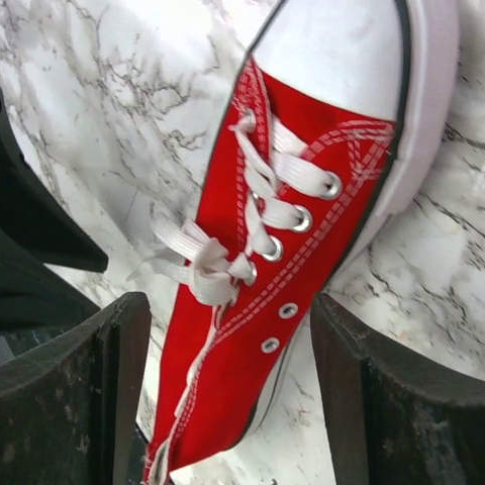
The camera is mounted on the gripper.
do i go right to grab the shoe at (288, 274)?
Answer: yes
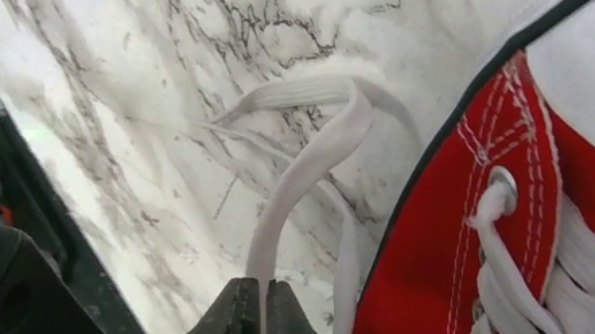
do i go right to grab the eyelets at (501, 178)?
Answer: yes
